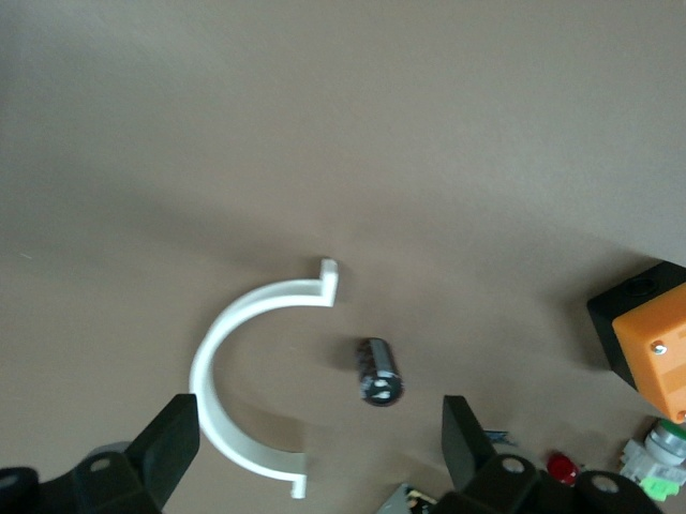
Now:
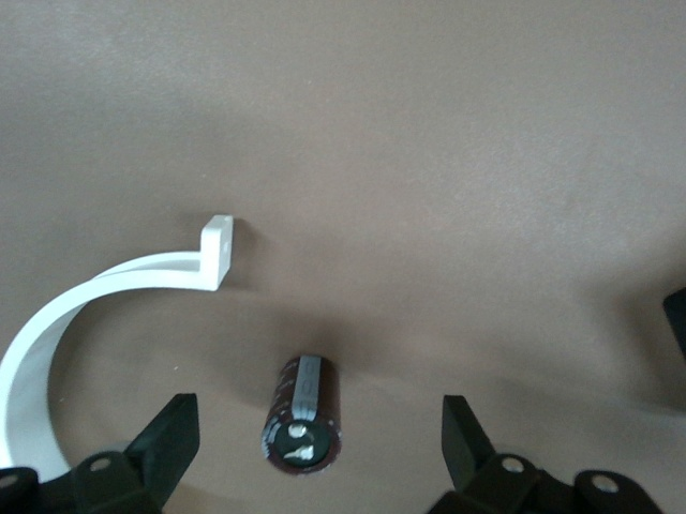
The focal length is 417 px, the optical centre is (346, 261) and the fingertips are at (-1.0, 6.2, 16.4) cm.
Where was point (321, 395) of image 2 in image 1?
[390, 363]
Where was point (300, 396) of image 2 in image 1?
[380, 364]
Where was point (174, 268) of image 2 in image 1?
[302, 293]
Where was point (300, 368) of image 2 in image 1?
[373, 348]
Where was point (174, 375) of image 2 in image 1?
[294, 356]
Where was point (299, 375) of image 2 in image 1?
[374, 352]
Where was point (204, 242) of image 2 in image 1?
[324, 279]
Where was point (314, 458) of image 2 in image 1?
[390, 397]
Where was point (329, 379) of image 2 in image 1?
[390, 353]
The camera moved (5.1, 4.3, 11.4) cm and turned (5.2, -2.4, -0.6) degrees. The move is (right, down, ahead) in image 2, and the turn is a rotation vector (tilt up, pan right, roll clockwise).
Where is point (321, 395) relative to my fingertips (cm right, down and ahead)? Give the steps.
In image 1: (390, 363)
Lens distortion: small
With the camera's turn undone = (390, 363) rotated by (-5.2, 2.4, 0.6) degrees = (408, 405)
Shift in x = 408 - 321 = 87 px
Pixels from centre = 408 - 346 = 62 px
Depth = (focal length · move right - pixels from centre · move ahead) / shift = (417 · 5.1 - 62 · 11.4) / 87 = (2126.7 - 706.8) / 87 = 1419.9 / 87 = 16.3 cm
Right of the camera = (x - centre x) · depth / focal length = (321 - 346) · 16.3 / 417 = -1.0 cm
Down from the camera = (y - centre y) · depth / focal length = (395 - 261) · 16.3 / 417 = 5.2 cm
Offset = (right, down, depth) - fingertips = (-1.0, 5.2, 16.3) - (-1.0, 6.2, 16.4) = (0.0, -1.0, -0.1) cm
Between the fingers? yes
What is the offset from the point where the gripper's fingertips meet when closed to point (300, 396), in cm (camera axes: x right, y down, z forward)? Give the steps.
In image 1: (380, 364)
Lens distortion: small
With the camera's turn undone = (380, 364) rotated by (-5.2, 2.4, 0.6) degrees = (398, 406)
Shift in x = 398 - 300 = 98 px
Pixels from centre = 398 - 346 = 52 px
Depth = (focal length · move right - pixels from centre · move ahead) / shift = (417 · 5.1 - 52 · 11.4) / 98 = (2126.7 - 592.8) / 98 = 1533.9 / 98 = 15.7 cm
Right of the camera = (x - centre x) · depth / focal length = (300 - 346) · 15.7 / 417 = -1.7 cm
Down from the camera = (y - centre y) · depth / focal length = (396 - 261) · 15.7 / 417 = 5.1 cm
Offset = (right, down, depth) - fingertips = (-1.7, 5.1, 15.7) - (-1.0, 6.2, 16.4) = (-0.7, -1.1, -0.7) cm
Between the fingers? maybe
